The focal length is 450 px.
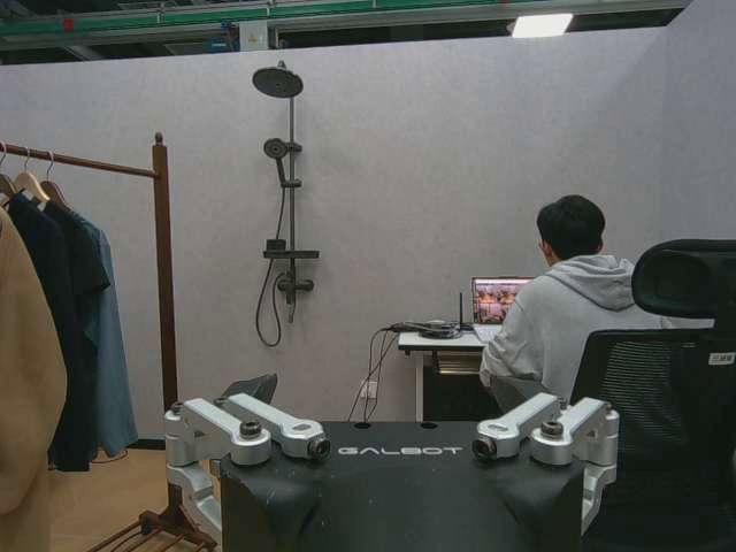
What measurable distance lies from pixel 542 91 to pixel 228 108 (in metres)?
1.616

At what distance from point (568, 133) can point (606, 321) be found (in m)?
1.348

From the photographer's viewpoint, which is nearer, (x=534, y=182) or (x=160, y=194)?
(x=160, y=194)

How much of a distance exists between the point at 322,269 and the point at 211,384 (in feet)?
2.960

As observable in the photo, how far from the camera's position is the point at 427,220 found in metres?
2.317

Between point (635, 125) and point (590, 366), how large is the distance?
1.740 meters

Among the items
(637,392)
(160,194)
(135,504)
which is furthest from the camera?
(135,504)

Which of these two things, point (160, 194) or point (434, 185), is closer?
point (160, 194)

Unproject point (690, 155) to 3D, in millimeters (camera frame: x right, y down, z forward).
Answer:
(1430, -541, 1956)

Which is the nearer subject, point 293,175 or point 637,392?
point 637,392

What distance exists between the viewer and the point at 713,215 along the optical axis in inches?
71.21

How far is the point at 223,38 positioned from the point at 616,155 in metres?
3.494

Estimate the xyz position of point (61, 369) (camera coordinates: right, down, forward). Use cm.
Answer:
(-70.4, 21.1, 103.9)

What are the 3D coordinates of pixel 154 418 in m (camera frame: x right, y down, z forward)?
(-1.183, 0.786, 2.534)

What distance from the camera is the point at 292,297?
233.9 cm

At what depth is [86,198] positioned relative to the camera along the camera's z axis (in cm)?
252.1

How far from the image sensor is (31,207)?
111.2 cm

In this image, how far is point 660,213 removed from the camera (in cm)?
218.8

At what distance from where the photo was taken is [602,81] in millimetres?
2180

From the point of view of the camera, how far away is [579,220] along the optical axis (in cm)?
133.4

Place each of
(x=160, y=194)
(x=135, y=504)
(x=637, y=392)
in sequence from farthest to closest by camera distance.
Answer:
(x=135, y=504), (x=160, y=194), (x=637, y=392)

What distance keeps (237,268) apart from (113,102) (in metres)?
1.155

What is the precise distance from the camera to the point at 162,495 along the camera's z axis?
2122 millimetres
